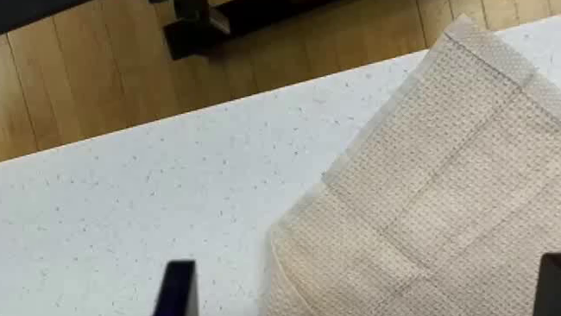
1. Less than 20 centimetres from the camera: is that where the beige cloth at [468, 252] is? (Y/N)
N
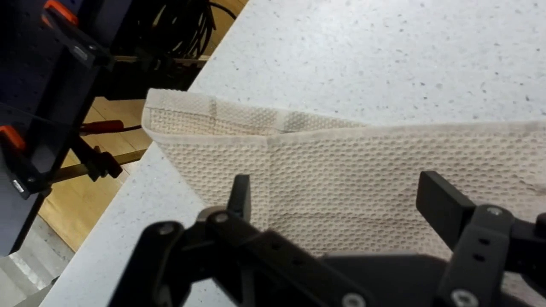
2. Less than 50 centimetres from the camera: is that where the towel at [341, 171] is? (Y/N)
Y
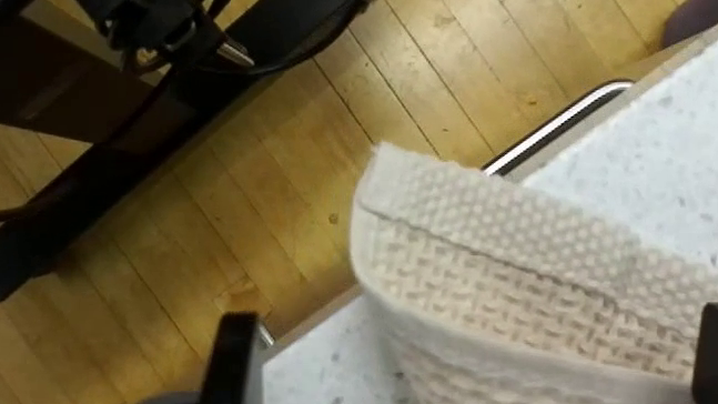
3. Less than 8 centimetres from the camera: is that where the spot at pixel [508, 192] is? (Y/N)
N
